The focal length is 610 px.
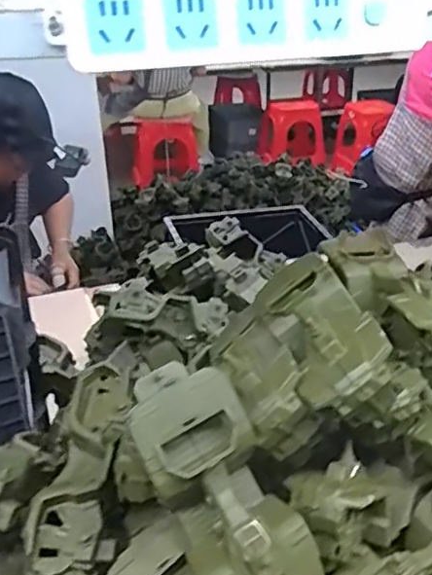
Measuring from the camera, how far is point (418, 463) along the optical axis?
56.4 cm

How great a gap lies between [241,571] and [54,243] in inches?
53.55

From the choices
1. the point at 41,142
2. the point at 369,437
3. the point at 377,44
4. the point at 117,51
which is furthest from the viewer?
the point at 41,142

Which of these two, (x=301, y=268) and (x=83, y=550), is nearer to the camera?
(x=83, y=550)

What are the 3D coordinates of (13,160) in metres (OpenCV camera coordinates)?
(-0.430, -0.274, 1.310)

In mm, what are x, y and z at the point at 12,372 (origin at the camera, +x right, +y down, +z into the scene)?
(-219, 89, 688)

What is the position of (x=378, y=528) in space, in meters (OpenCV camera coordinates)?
(0.133, 0.195, 0.509)

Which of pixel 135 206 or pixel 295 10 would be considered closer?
pixel 295 10

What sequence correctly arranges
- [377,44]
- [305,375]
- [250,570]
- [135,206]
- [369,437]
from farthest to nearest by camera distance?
[135,206]
[369,437]
[305,375]
[250,570]
[377,44]

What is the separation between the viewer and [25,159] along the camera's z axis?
1323 millimetres

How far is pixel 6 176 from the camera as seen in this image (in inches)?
54.09

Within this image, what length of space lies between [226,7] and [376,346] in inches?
10.18

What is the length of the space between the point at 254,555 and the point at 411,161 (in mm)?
1267

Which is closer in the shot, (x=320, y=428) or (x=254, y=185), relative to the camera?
(x=320, y=428)

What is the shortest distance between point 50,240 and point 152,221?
3.664ft

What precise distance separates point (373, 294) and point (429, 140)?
39.12 inches

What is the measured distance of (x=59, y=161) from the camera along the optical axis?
136.5 cm

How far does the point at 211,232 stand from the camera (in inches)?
44.48

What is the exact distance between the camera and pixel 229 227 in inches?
44.41

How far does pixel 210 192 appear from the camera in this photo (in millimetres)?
2869

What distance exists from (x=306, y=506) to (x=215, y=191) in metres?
2.49

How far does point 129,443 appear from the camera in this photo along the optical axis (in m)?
0.51

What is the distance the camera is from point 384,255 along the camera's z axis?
0.60 meters
